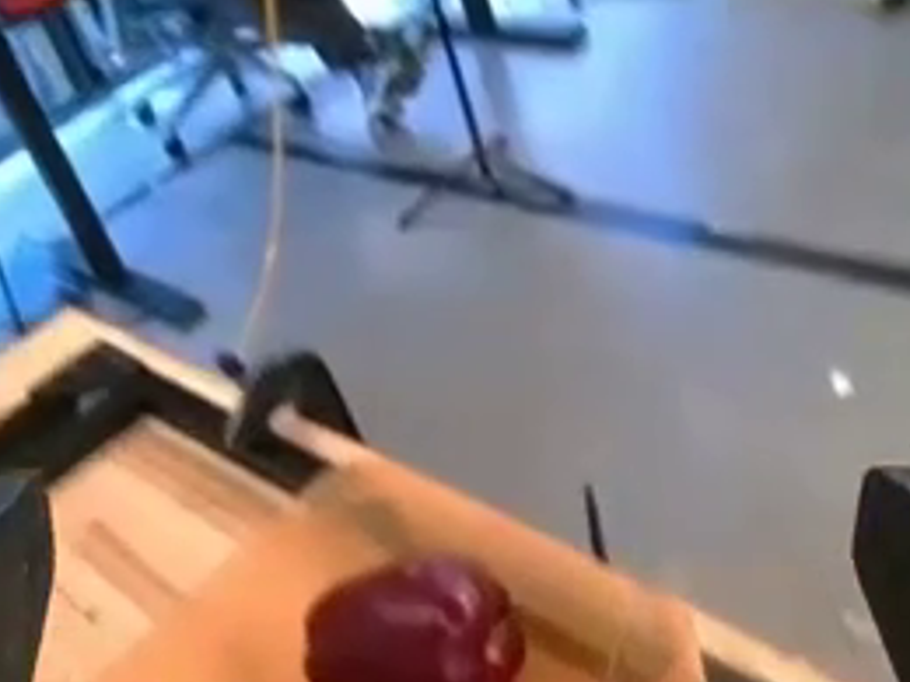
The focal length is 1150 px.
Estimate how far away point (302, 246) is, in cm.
283.9
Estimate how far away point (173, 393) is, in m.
0.706
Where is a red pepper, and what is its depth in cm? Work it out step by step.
Location: (414, 641)
Edges: (306, 634), (523, 634)
Span in pixels = 523 − 306 = 217 px
Real span ≈ 8.5 cm
Distance = focal length × real span ÷ span in pixels = 1150 × 8.5 ÷ 217 = 45.0 cm
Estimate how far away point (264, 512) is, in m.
0.596
